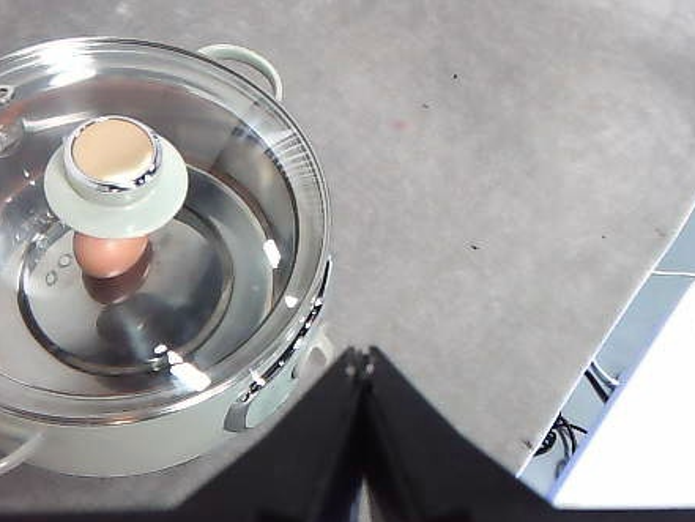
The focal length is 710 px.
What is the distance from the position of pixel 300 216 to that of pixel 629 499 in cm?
32.5

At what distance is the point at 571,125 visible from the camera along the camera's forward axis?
0.685 metres

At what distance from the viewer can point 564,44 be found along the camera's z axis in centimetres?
73.2

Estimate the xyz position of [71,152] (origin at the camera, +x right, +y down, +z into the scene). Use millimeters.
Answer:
(-136, -54, 356)

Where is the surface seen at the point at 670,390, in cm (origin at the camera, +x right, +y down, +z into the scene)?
(26.0, 10.4, 58.0)

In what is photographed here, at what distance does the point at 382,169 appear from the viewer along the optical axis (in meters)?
0.620

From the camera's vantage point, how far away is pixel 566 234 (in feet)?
2.051

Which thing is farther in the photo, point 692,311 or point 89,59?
point 692,311

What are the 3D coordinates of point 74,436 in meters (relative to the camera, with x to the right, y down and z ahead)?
(-0.134, 0.086, 0.361)

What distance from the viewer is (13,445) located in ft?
1.226

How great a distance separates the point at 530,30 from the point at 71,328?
0.533m

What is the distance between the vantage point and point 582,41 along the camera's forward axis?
2.425ft

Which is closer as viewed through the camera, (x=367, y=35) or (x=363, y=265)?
(x=363, y=265)

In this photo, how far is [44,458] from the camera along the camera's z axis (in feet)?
1.287

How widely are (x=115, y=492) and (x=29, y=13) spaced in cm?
41.3

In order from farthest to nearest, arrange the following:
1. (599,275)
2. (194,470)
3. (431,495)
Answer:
1. (599,275)
2. (194,470)
3. (431,495)

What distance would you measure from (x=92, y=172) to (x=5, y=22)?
13.66 inches

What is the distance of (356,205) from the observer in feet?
1.964

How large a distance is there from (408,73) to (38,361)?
0.412 meters

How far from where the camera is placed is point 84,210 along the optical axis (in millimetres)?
362

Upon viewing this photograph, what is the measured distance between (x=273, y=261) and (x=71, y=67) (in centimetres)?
17.8

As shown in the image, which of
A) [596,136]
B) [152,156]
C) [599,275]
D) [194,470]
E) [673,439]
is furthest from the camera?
[596,136]

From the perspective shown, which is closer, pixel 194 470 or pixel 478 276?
pixel 194 470
